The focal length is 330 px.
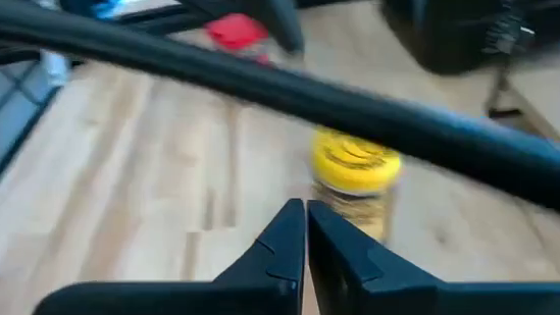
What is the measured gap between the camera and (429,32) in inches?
14.00

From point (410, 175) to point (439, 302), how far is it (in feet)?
0.895

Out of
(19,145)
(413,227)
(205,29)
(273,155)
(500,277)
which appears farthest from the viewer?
(205,29)

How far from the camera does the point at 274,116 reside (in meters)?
0.369

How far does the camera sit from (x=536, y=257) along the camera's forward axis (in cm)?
22.9

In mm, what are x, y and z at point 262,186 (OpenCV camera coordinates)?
(-16, 26, 305)

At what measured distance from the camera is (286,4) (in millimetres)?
118

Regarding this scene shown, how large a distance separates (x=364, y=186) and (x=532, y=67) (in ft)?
1.046

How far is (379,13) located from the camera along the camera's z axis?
497 mm

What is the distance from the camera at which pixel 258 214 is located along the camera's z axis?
28.5 centimetres

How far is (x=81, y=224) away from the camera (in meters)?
0.306

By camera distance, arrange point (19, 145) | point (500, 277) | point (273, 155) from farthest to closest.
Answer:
point (19, 145), point (273, 155), point (500, 277)

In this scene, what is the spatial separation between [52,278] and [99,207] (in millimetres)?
72

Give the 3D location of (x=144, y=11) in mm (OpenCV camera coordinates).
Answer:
(-244, -262, 582)

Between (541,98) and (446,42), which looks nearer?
(541,98)

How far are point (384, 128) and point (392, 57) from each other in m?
0.406

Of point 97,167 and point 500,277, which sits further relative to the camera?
point 97,167

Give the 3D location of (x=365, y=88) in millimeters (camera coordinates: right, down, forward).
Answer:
(98, -80, 381)

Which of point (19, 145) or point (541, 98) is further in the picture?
point (19, 145)

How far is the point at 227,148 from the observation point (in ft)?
1.136

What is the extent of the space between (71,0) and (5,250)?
416 millimetres

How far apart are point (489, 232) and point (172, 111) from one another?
13.72 inches

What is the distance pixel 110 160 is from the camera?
0.362 meters
